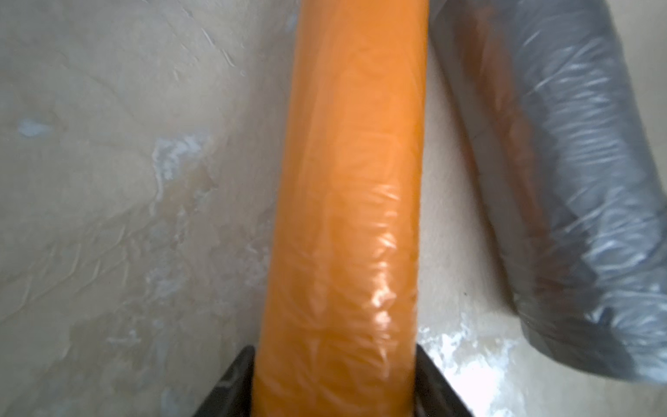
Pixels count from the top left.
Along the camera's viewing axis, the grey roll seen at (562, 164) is 8 cm out.
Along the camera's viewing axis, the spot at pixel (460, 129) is 11 cm out.
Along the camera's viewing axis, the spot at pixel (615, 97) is 8 cm out.
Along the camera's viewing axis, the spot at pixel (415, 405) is 8 cm out.
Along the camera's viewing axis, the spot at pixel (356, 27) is 8 cm out.
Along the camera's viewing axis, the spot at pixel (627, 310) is 8 cm out.
